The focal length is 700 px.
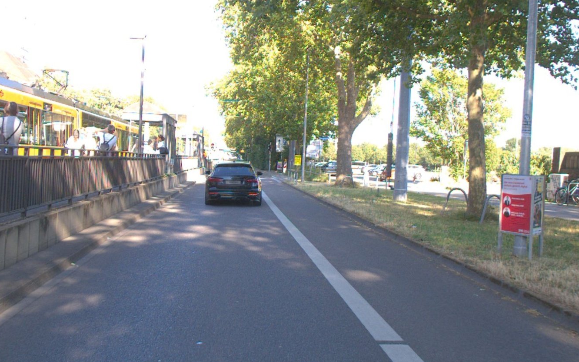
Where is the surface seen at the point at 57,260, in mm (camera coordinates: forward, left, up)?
(9251, 3106, -1007)

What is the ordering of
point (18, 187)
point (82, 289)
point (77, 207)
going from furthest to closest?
point (77, 207) > point (18, 187) > point (82, 289)

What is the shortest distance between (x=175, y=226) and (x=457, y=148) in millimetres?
49062

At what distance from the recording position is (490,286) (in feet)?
29.4

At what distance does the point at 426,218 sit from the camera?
681 inches

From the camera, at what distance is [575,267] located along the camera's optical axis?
31.7 feet

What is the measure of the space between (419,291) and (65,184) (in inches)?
252

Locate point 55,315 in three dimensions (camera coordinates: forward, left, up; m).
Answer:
(6.70, 2.26, -1.24)

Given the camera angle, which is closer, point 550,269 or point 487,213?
point 550,269

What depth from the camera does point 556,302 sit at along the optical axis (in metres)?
7.47

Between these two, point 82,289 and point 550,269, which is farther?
point 550,269

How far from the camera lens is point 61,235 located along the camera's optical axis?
11.1 m

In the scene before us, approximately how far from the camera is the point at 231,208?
21.0 m

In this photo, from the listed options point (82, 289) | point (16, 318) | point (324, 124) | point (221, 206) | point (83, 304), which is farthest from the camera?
point (324, 124)

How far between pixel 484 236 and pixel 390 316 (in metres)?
6.47

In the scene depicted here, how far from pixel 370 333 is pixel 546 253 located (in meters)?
6.00

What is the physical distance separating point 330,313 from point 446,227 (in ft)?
26.9

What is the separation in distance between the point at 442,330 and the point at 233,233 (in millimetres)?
7946

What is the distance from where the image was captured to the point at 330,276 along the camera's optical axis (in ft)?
30.4

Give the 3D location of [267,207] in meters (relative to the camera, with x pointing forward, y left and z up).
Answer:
(22.25, 0.68, -0.78)

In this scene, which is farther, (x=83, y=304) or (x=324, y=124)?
(x=324, y=124)

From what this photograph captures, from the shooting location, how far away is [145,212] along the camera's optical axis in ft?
59.8

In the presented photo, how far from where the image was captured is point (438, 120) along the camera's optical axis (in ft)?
209
